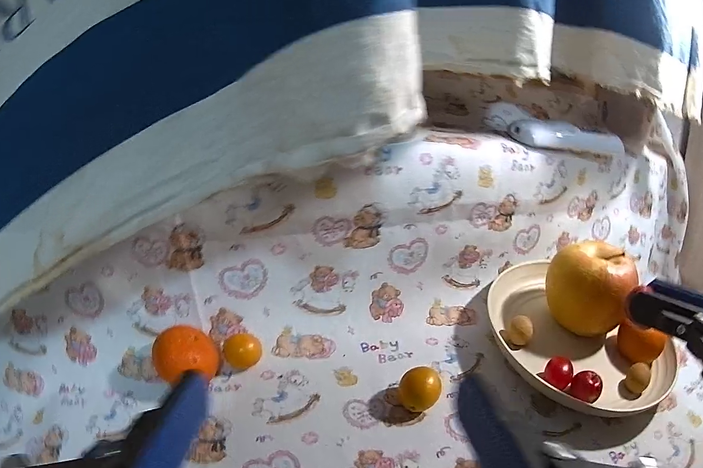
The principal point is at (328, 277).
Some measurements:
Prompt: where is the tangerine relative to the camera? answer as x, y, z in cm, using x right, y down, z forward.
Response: (-9.9, 5.3, 23.2)

